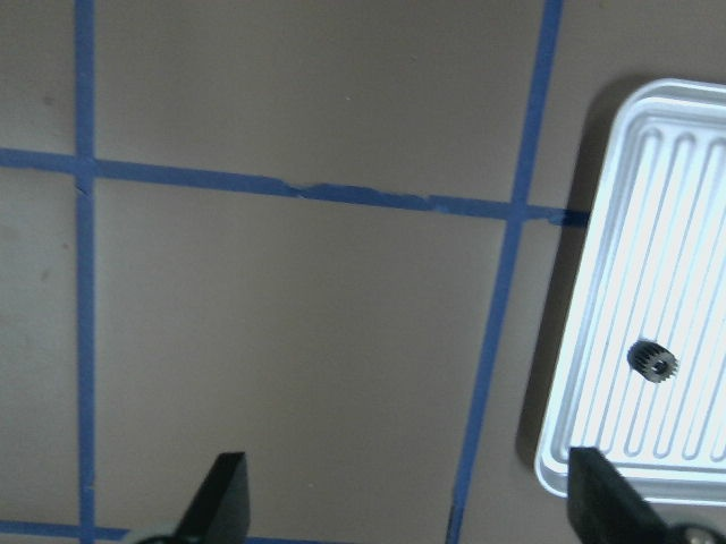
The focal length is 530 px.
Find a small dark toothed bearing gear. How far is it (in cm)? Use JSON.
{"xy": [649, 357], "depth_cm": 31.8}
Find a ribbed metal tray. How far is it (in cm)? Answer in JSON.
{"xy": [651, 277], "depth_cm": 31.5}
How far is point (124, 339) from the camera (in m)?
0.312
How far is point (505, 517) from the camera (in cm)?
35.7
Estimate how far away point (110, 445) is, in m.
0.331
